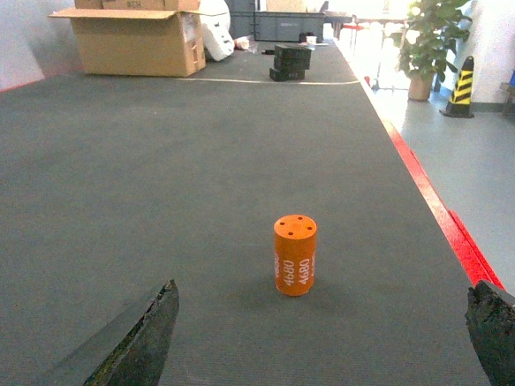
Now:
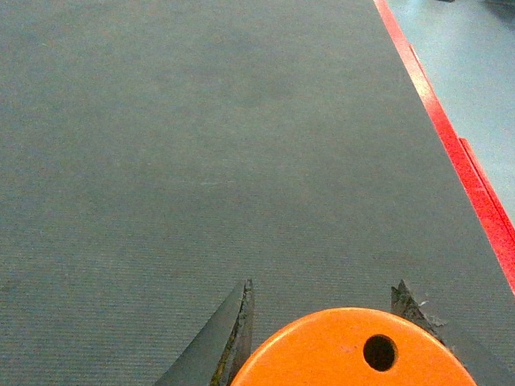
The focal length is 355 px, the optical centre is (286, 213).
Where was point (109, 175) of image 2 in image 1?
[188, 241]
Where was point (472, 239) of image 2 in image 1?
[453, 276]
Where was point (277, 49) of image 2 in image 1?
[306, 159]
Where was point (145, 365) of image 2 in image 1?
[210, 347]
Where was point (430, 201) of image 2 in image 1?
[420, 252]
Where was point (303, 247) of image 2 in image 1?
[319, 281]
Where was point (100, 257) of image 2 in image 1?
[182, 287]
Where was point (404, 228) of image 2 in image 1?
[397, 269]
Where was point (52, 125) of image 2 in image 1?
[151, 214]
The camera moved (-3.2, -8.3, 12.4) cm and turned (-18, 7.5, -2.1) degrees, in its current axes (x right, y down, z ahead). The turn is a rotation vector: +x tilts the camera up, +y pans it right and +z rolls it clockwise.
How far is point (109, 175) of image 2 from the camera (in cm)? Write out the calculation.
In image 1: (188, 241)
Lens distortion: small
With the camera's turn undone = (188, 241) rotated by (18, -7.5, 2.1) degrees = (133, 121)
Parallax in y = 121 − 175 = -54 px
Pixels from centre = 121 − 213 = -92 px
Depth = (focal length × move down − pixels from centre × move ahead) ÷ parallax = (355 × (-8.3) − (-92) × 12.4) ÷ (-54) = (-2946.5 − (-1140.8)) ÷ (-54) = -1805.7 ÷ (-54) = 33.4 cm
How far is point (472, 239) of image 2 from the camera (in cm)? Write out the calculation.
In image 1: (453, 276)
Lens distortion: small
With the camera's turn undone = (453, 276) rotated by (18, -7.5, 2.1) degrees = (398, 168)
Parallax in x = 398 − 472 = -74 px
Pixels from centre = 398 − 286 = 112 px
Depth = (focal length × move right − pixels from centre × move ahead) ÷ parallax = (355 × (-3.2) − 112 × 12.4) ÷ (-74) = (-1136 − 1388.8) ÷ (-74) = -2524.8 ÷ (-74) = 34.1 cm
